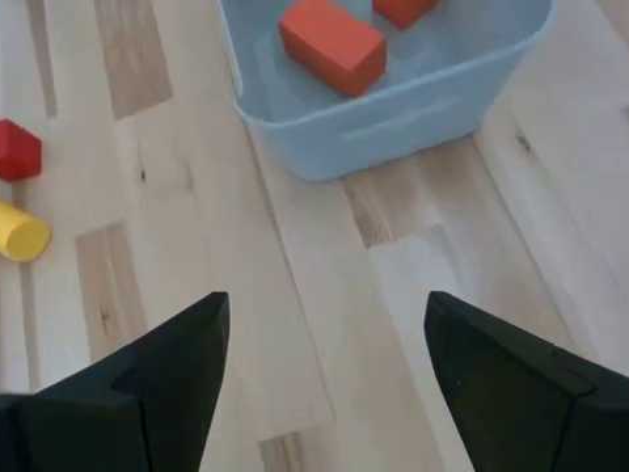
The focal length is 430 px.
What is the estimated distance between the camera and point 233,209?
0.844 feet

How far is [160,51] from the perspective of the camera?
29.9cm

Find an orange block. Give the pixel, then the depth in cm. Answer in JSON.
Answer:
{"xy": [333, 46], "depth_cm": 23.9}

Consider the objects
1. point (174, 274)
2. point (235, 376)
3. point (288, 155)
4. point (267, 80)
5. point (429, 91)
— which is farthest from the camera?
point (267, 80)

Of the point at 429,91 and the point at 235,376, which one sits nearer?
the point at 429,91

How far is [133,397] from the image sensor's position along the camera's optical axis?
5.6 centimetres

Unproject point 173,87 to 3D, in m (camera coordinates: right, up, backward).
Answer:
(-0.098, 0.103, -0.289)

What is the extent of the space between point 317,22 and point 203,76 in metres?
0.09

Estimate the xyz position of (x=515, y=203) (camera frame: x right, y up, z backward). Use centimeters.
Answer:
(10.7, 1.7, -23.2)

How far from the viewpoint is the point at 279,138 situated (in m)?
0.19

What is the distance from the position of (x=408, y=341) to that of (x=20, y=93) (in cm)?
33.1

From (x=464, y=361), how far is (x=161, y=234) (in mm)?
215

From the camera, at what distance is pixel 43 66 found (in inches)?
12.35

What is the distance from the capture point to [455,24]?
257mm

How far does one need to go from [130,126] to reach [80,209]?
0.07 meters

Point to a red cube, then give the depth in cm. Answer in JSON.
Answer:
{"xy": [5, 148], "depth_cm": 26.0}

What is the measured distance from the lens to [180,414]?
0.07 m

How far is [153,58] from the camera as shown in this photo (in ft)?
0.98
